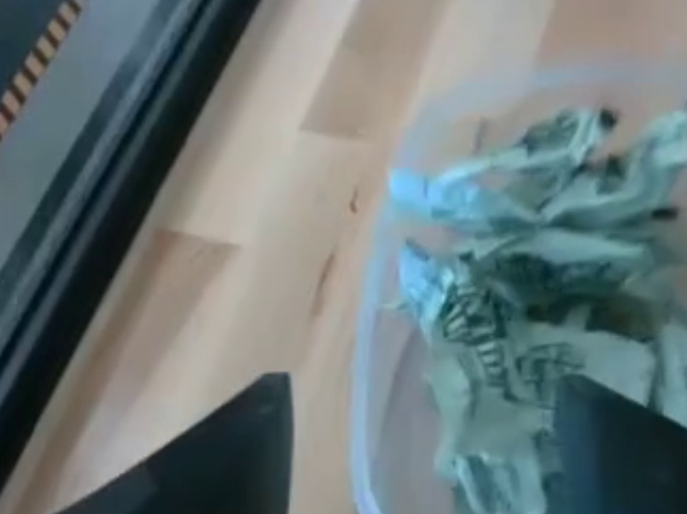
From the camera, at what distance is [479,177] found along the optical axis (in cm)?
18.4

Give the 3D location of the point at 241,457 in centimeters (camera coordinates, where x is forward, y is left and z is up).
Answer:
(7.6, 1.1, -2.2)

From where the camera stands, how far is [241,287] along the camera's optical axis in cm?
25.6

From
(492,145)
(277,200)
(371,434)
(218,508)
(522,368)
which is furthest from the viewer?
(277,200)

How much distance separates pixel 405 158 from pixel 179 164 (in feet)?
0.331

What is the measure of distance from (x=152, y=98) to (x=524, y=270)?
0.193 meters

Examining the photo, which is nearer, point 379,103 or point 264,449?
point 264,449

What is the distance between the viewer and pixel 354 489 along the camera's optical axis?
205mm

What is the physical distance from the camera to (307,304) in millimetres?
243

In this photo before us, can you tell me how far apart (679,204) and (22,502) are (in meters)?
0.245

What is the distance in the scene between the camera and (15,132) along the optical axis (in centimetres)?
182.0

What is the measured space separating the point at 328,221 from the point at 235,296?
4.4cm

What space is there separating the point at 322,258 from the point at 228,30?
0.438ft

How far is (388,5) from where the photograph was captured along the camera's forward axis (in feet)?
0.992

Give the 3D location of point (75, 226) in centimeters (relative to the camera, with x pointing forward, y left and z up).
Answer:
(27.5, 10.6, 1.2)

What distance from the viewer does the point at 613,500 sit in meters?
0.084

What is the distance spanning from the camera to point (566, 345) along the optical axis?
160 mm

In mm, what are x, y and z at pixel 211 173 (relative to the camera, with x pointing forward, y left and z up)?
(290, 55, 35)

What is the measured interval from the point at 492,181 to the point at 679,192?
7.4 cm

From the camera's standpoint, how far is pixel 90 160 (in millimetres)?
291

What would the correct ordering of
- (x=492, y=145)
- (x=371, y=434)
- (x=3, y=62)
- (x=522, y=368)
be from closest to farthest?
(x=522, y=368), (x=371, y=434), (x=492, y=145), (x=3, y=62)

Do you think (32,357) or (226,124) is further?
(226,124)
